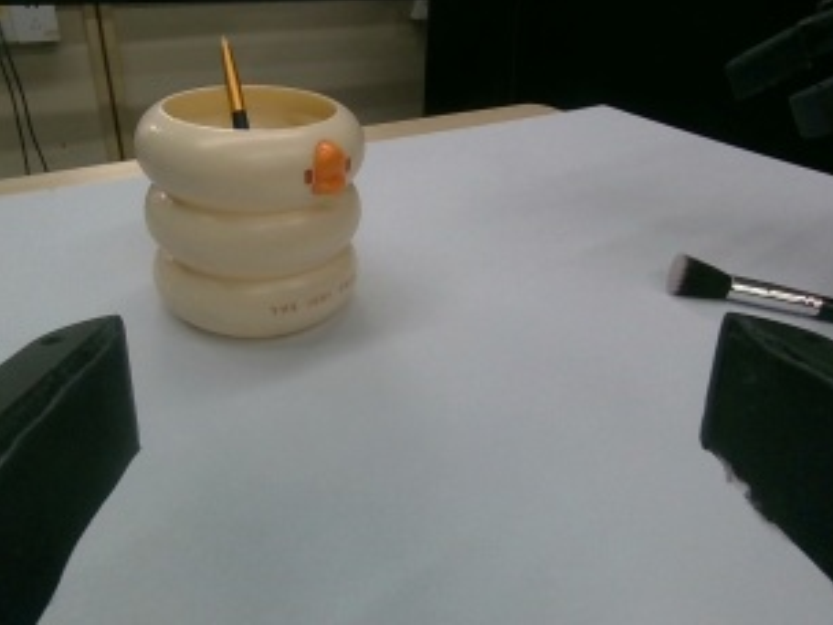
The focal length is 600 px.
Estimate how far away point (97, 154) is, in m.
1.453
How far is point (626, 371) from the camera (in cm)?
27.7
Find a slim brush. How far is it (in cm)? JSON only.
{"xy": [700, 280], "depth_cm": 33.2}
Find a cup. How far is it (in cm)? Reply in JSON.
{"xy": [250, 198], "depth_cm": 24.1}
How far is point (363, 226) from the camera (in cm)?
39.5
